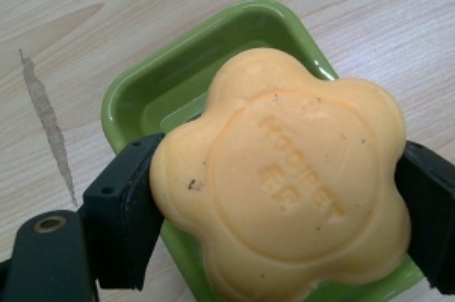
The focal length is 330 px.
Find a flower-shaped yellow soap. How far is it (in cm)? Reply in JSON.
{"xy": [272, 171], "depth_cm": 6.9}
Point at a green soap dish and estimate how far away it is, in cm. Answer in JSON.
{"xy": [154, 97], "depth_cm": 15.3}
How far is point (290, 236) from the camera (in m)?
0.07
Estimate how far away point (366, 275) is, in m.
0.07
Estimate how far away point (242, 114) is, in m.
0.07
